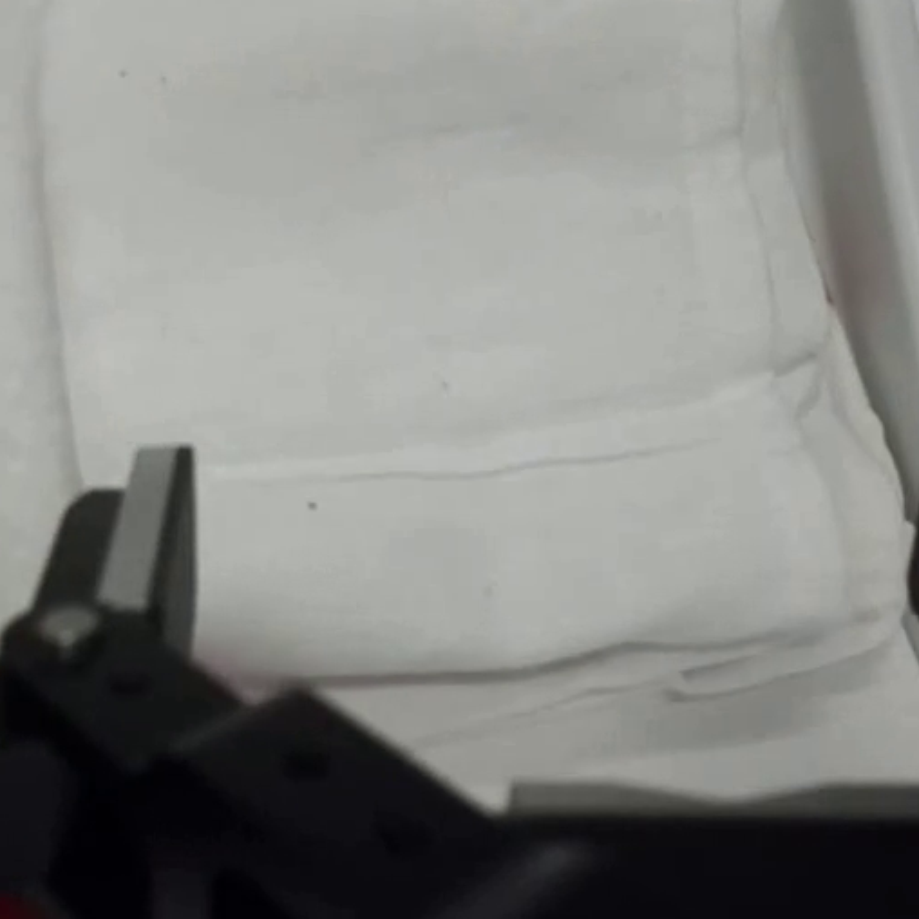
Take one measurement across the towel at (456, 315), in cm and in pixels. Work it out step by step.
True size ≈ 15.4 cm
Edges: (65, 367), (815, 268)
Size in pixels = √((815 - 65)² + (367 - 268)²) = 757 px
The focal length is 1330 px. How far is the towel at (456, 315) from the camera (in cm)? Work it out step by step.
Distance = focal length · true size / size in pixels = 1330 · 15.4 / 757 = 27.1 cm
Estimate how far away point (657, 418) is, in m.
0.260
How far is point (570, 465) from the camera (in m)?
0.256
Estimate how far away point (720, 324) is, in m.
0.266
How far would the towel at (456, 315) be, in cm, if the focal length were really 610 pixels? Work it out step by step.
Distance = focal length · true size / size in pixels = 610 · 15.4 / 757 = 12.4 cm
